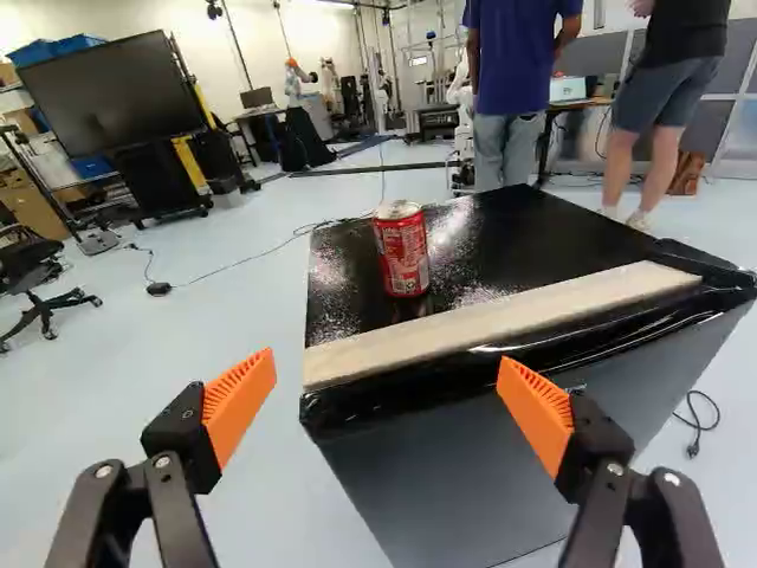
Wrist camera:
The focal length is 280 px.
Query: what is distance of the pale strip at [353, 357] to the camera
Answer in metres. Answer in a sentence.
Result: From where the picture was taken, the pale strip at [353, 357] is about 0.281 metres away.
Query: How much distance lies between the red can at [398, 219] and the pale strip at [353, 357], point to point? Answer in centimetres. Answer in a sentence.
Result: The real-world distance between the red can at [398, 219] and the pale strip at [353, 357] is approximately 15.1 centimetres.
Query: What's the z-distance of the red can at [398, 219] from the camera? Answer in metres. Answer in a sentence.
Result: The distance between the lens and the red can at [398, 219] is 0.301 metres.
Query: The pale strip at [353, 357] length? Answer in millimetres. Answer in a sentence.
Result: Based on the photo, the length of the pale strip at [353, 357] is estimated at 424 millimetres.
